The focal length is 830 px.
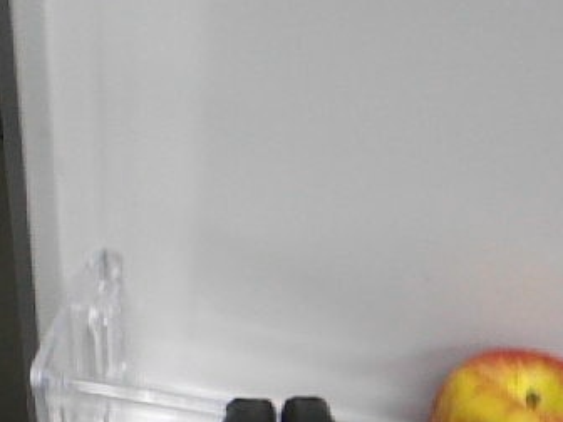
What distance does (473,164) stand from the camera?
302mm

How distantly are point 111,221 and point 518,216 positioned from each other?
14.5 centimetres

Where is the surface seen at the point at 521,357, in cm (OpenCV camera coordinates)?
(8.9, 5.4, 30.8)

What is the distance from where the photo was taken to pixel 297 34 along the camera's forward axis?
0.30 m

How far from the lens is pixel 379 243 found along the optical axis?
29.6 cm

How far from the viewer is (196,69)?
306 millimetres

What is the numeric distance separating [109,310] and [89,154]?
0.192 ft

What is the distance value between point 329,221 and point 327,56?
0.06m

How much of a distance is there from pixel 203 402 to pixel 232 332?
35 millimetres

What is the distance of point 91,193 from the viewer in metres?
0.29

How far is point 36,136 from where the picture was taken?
297mm

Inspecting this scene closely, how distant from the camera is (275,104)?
0.31 m

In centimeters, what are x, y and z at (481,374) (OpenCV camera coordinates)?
(7.5, 6.1, 31.1)

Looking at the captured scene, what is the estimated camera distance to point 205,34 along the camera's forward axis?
11.81 inches
